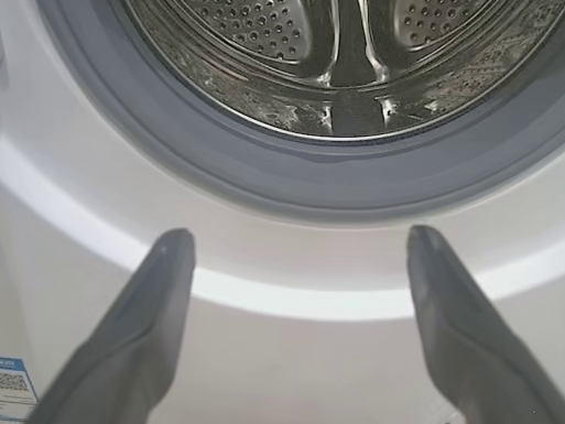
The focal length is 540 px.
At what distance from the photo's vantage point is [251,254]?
40.2cm

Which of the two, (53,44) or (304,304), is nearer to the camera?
(53,44)

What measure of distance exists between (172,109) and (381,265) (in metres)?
0.186

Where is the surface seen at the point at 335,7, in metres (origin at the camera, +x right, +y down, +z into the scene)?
(0.060, -0.230, 0.605)

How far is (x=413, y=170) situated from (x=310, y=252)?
0.318 ft

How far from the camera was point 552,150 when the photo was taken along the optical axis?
1.078 feet

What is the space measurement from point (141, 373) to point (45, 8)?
10.90 inches

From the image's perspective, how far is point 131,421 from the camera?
0.077 meters

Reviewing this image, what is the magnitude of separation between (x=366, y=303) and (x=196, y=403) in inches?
7.79

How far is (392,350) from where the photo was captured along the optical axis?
0.432 m

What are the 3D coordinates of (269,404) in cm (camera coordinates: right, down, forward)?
(-1.1, 17.6, 49.3)

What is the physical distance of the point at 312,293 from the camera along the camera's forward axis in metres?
0.416

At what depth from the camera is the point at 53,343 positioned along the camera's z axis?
45.7cm

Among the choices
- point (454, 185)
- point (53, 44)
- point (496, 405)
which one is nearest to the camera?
point (496, 405)

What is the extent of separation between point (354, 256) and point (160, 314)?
0.319 m

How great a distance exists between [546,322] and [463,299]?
0.368m

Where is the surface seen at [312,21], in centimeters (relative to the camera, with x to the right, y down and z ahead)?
(3.4, -21.4, 60.6)

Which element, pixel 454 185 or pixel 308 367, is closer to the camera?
pixel 454 185

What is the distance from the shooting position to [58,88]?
32.9cm

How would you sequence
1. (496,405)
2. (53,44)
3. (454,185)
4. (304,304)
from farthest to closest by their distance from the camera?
1. (304,304)
2. (454,185)
3. (53,44)
4. (496,405)

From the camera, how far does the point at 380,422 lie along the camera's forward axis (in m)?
0.503

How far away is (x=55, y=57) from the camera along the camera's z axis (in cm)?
31.7

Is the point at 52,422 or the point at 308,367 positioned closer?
the point at 52,422
